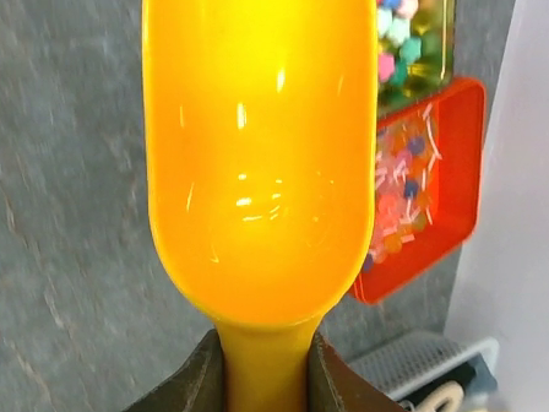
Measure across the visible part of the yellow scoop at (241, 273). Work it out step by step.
True span ≈ 4.9 cm
Edge pixels: (168, 273), (357, 273)
Span in pixels = 357 - 168 = 189 px
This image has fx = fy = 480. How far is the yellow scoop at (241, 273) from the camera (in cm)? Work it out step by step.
Distance from the camera = focal length × true span / span in pixels = 480 × 4.9 / 189 = 12.4 cm
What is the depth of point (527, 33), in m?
0.532
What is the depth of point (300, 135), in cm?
13.6
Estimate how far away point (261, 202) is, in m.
0.134
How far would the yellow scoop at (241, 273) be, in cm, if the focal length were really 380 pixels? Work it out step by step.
Distance from the camera = focal length × true span / span in pixels = 380 × 4.9 / 189 = 9.9 cm
